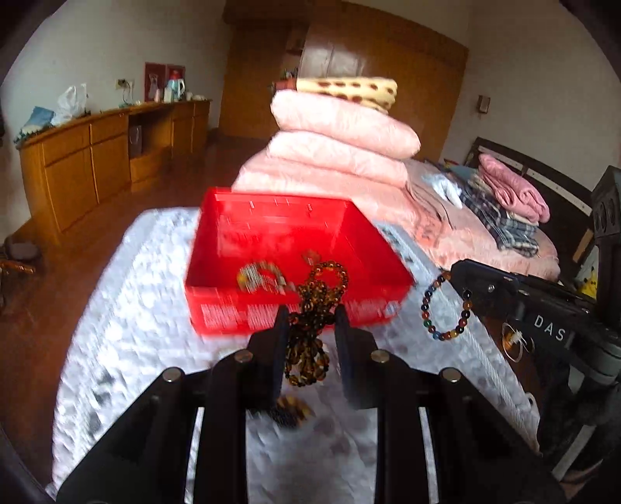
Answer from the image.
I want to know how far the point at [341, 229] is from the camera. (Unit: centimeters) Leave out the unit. 45.5
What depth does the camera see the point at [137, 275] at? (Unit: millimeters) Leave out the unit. 259
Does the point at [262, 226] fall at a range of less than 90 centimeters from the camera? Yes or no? Yes
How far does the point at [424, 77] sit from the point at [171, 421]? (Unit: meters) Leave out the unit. 3.916
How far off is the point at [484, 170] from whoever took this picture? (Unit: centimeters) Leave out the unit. 102.1
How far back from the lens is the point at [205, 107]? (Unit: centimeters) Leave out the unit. 218.0
